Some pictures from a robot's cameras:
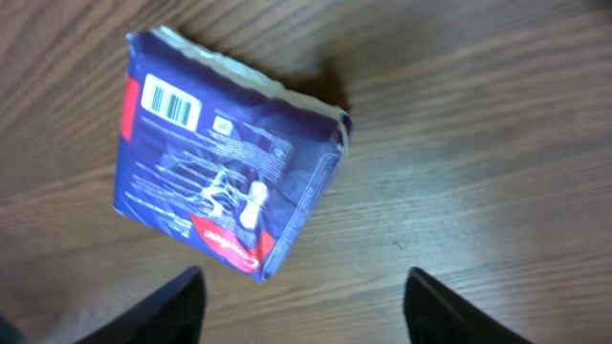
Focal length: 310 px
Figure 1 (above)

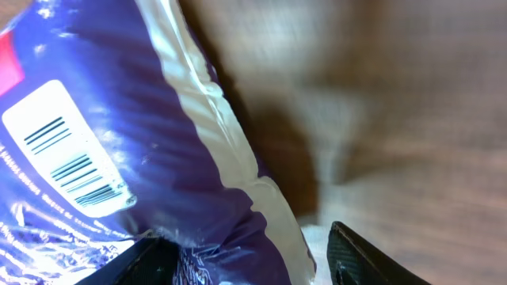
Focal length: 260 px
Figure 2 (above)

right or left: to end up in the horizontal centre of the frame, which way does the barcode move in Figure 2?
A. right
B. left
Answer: A.
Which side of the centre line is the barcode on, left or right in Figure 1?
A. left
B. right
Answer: A.
